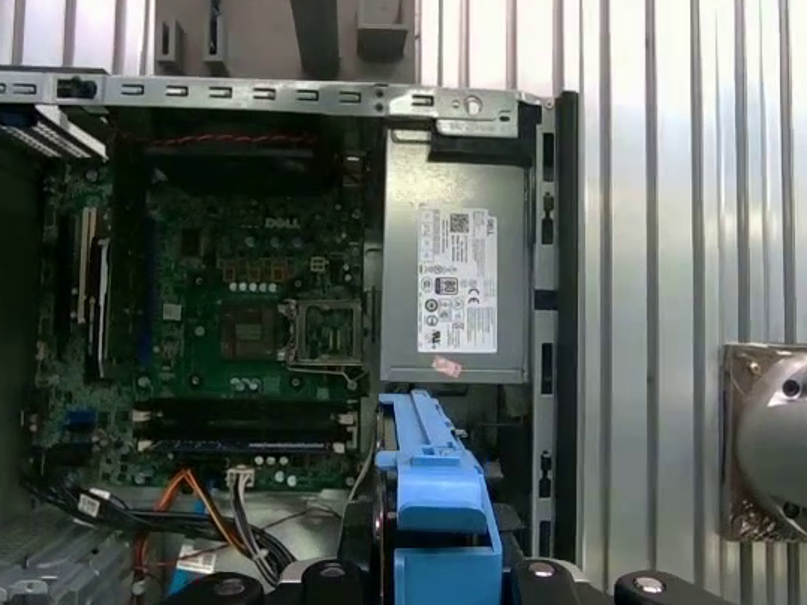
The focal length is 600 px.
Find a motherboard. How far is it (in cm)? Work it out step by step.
Position in the image: (202, 333)
Edges: (39, 318), (364, 340)
Apparent size = √((364 − 39)² + (340 − 318)²) = 326 px
Physical size ≈ 24.4 cm
Depth = focal length × physical size / apparent size = 600 × 24.4 / 326 = 44.9 cm
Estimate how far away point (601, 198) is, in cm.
49.2
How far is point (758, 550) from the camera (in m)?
0.49
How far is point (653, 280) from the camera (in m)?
0.49
